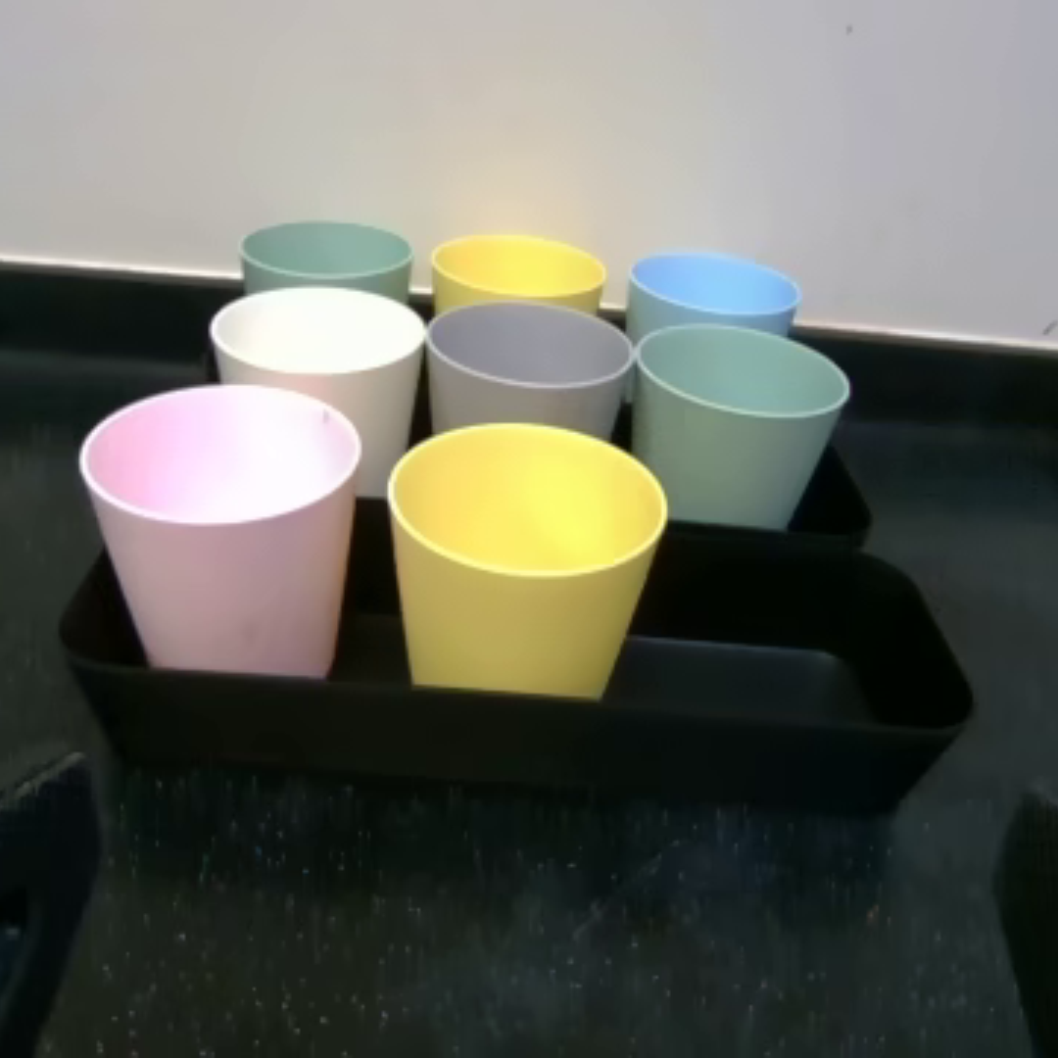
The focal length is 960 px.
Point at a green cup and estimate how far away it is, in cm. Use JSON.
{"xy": [307, 251], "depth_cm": 41.4}
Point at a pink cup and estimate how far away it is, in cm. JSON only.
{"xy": [216, 459], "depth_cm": 29.4}
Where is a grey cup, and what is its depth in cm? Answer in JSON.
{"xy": [515, 386], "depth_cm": 31.9}
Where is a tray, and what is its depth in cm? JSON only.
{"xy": [792, 692], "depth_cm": 33.1}
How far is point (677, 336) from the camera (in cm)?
36.5
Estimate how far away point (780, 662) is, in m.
0.343
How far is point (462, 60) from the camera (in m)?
0.416
